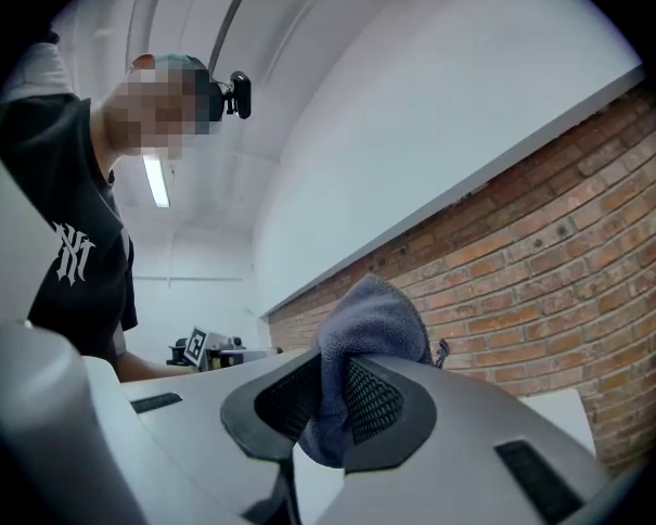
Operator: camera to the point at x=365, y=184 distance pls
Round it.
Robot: 2 ft
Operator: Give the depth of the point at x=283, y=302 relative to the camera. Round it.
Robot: 5 ft
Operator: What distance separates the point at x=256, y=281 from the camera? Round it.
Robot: 8 ft
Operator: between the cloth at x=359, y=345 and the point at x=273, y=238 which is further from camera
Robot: The point at x=273, y=238
